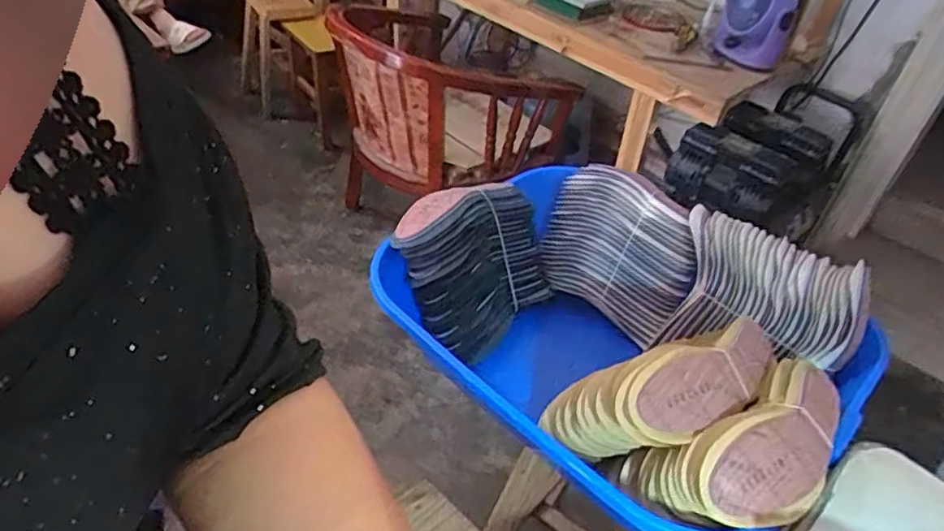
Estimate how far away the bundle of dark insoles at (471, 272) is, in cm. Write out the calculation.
Endpoints: (418, 200), (479, 359)
Physical size ≈ 26.4 cm
Apparent size = √((479 - 418)² + (359 - 200)²) = 170 px
Focal length ≈ 640 px
Depth = focal length · physical size / apparent size = 640 · 26.4 / 170 = 99.4 cm
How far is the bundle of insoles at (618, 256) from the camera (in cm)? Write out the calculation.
Endpoints: (554, 203), (689, 292)
Physical size ≈ 26.3 cm
Apparent size = √((689 - 554)² + (292 - 203)²) = 162 px
Depth = focal length · physical size / apparent size = 640 · 26.3 / 162 = 103.9 cm
